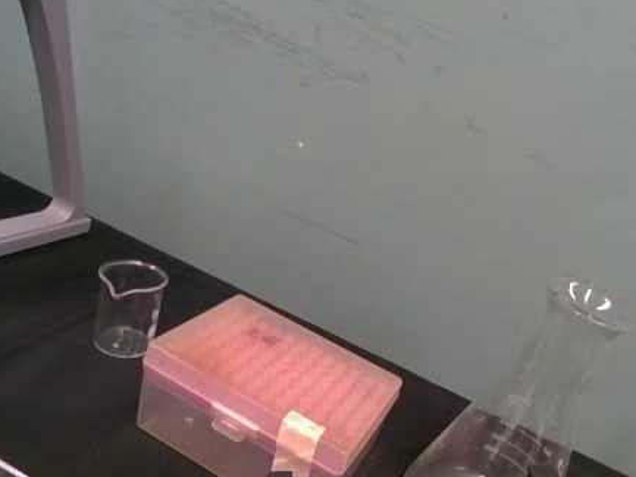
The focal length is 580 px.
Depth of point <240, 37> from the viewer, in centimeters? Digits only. 70.4
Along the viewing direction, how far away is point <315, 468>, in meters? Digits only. 0.261
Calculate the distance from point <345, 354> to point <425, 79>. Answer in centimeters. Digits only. 38.9
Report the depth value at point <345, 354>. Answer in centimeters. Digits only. 33.3
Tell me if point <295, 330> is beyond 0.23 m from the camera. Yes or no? yes
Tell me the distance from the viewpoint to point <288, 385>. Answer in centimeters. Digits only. 29.8
